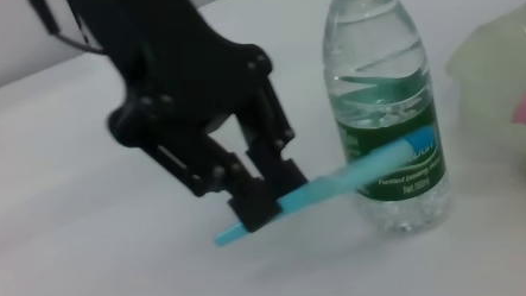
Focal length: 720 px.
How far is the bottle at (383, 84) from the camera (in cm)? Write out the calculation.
Actual span ≈ 5.8 cm
Edge pixels: (328, 95), (430, 76)
Span in the image = √((430 − 328)² + (95 − 76)²) = 104 px
Distance = focal length × actual span ÷ span in the image = 720 × 5.8 ÷ 104 = 40.2 cm
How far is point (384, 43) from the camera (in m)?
0.38
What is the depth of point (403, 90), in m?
0.39
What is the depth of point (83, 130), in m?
0.67
